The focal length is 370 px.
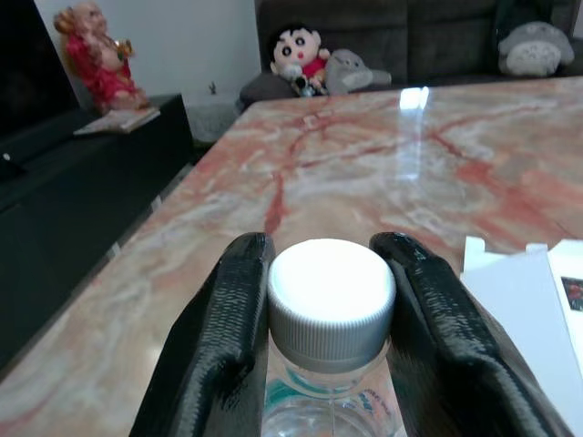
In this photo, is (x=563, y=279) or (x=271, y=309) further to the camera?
(x=563, y=279)

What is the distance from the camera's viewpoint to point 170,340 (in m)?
0.064

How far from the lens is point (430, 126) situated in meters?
0.564

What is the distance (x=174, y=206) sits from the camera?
43.5cm

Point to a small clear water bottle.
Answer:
[329,295]

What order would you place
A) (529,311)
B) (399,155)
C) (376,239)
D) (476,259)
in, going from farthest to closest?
1. (399,155)
2. (476,259)
3. (529,311)
4. (376,239)

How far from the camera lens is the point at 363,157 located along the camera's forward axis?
0.490 meters

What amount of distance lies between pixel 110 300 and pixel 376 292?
0.943ft

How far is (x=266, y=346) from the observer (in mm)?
74

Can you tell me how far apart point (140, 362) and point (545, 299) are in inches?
10.02

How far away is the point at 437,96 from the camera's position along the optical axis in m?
0.703

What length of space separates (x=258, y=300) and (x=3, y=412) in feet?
0.840

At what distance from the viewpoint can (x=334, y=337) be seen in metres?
0.072

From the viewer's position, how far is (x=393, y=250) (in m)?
0.086

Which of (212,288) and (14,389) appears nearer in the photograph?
(212,288)

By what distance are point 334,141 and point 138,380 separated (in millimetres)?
419

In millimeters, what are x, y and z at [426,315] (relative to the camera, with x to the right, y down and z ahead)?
(23, 18, 64)

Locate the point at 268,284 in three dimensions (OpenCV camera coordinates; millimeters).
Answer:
(-6, 16, 81)
